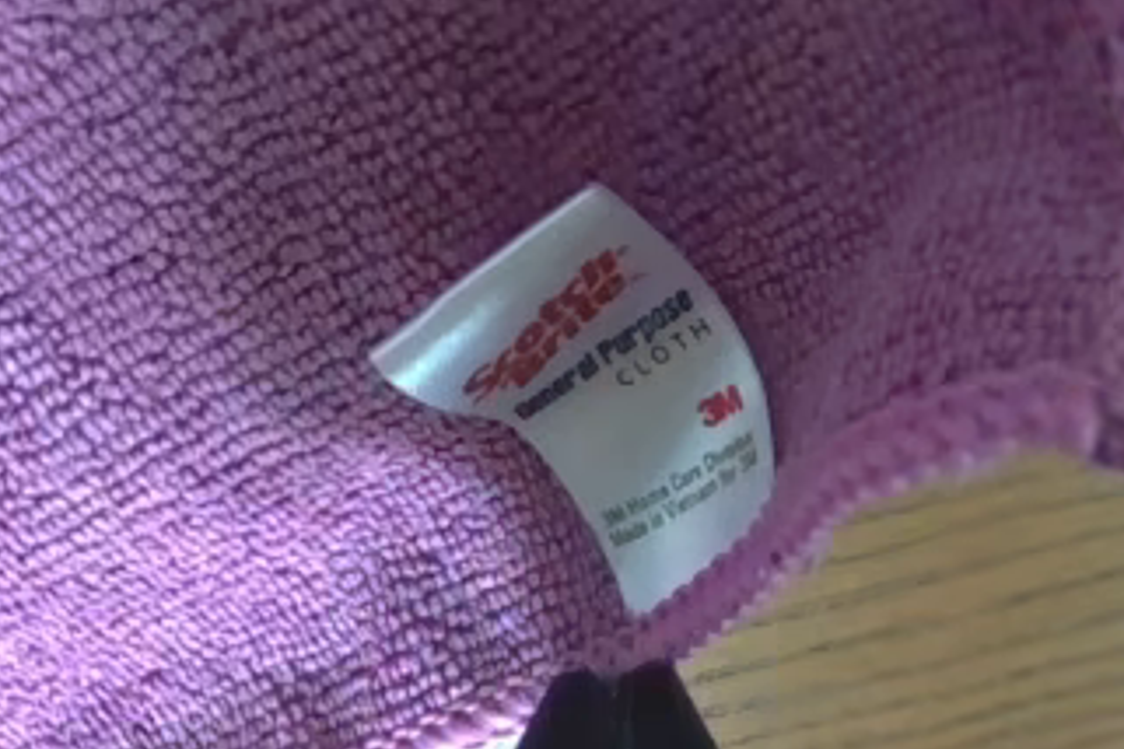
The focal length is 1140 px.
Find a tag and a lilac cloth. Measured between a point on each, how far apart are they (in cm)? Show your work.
Tag: pixel (576, 344), depth ≈ 9.2 cm
Lilac cloth: pixel (75, 40), depth ≈ 7.8 cm
Offset across the image ≈ 4.0 cm
Depth offset = 9.2 - 7.8 = 1.4 cm
Straight-line distance = sqrt(offset across the image^2 + depth offset^2) = sqrt(4.0^2 + 1.4^2) = 4.2 cm
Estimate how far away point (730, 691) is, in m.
0.119
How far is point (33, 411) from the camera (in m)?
0.088
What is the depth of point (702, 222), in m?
0.091
